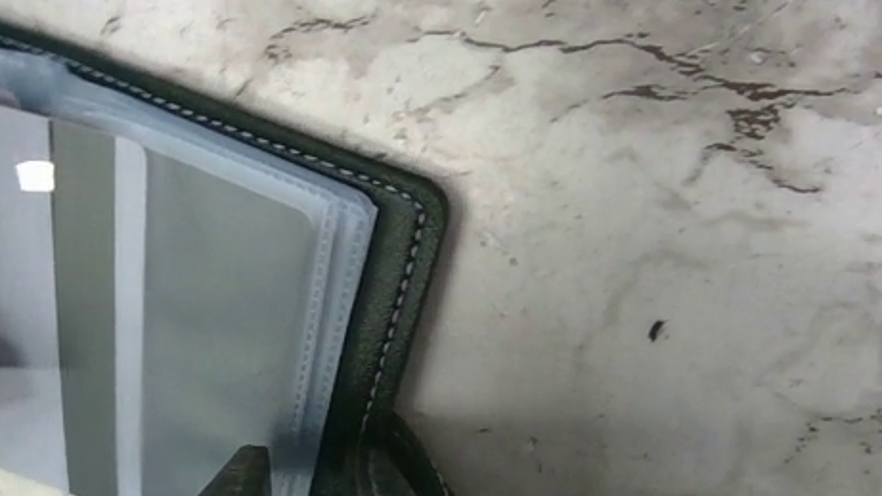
Estimate how much forward motion is left before the fingertips draw even with the card holder at (52, 79).
5.5 cm
What's the lateral misalignment of the card holder at (52, 79) relative to the jaws?
Left: 4.7 cm
